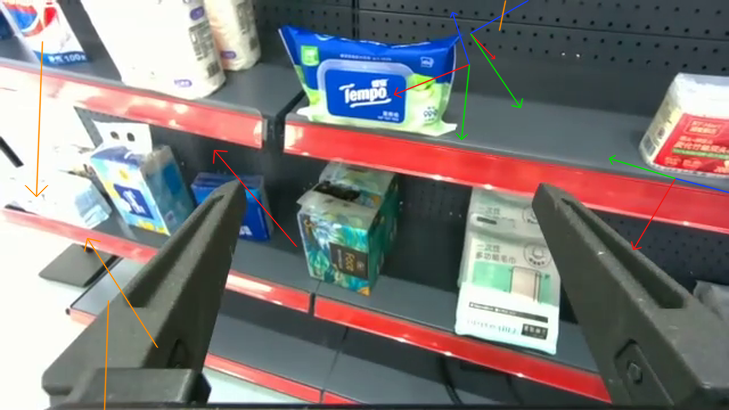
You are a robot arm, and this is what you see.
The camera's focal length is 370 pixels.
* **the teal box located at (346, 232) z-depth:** 0.631 m
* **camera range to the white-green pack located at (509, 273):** 0.682 m
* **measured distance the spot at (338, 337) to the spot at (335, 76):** 0.782 m
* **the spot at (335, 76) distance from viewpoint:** 0.419 m
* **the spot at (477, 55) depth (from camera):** 0.623 m
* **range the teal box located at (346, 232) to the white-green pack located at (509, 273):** 0.307 m
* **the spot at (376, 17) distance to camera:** 0.639 m
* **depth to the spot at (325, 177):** 0.697 m
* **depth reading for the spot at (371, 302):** 0.721 m
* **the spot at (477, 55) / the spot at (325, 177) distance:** 0.335 m
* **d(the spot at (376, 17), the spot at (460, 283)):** 0.496 m
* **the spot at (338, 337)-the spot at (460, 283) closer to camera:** the spot at (460, 283)
